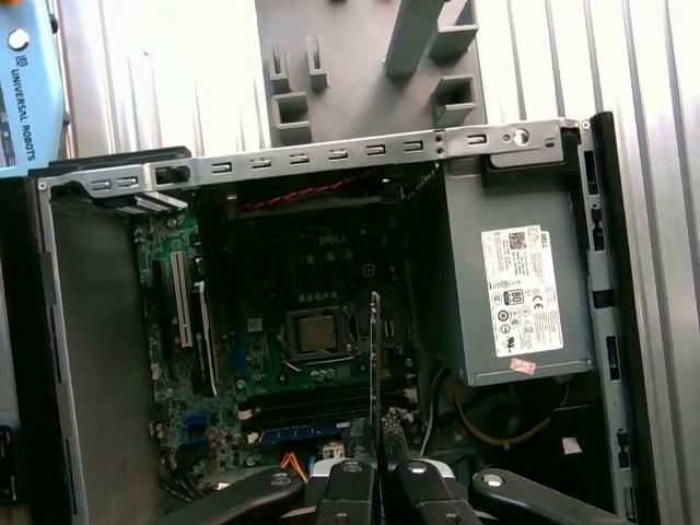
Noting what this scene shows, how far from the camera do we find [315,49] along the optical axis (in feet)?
1.30

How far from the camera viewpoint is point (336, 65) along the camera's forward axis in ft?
1.35

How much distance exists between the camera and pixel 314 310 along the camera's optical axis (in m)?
0.40

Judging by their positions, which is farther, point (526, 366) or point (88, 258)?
point (88, 258)

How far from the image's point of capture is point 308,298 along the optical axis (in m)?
0.40

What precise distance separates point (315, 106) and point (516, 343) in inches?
11.12

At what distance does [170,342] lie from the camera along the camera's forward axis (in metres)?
0.39

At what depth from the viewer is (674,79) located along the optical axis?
0.43 metres

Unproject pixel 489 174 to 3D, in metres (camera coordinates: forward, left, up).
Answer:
(0.256, -0.083, 0.056)

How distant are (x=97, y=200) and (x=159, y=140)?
7.07 inches

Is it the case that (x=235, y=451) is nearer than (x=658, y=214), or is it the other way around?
(x=235, y=451)

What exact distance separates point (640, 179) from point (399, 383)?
1.031 ft

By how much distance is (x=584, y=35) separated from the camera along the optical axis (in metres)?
0.43

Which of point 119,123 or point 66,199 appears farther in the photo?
point 119,123

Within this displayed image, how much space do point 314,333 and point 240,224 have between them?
4.76 inches

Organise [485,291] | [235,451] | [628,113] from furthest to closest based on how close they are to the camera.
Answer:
[628,113]
[235,451]
[485,291]

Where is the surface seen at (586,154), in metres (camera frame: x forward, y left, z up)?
(0.260, -0.144, 0.069)

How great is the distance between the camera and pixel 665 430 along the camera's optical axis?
429mm

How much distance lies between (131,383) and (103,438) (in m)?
0.06

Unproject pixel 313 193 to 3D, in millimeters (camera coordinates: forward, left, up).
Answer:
(256, 21, 44)

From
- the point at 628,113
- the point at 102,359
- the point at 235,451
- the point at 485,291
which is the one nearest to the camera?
the point at 485,291

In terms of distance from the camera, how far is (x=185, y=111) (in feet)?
1.36

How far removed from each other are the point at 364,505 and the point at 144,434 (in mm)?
346
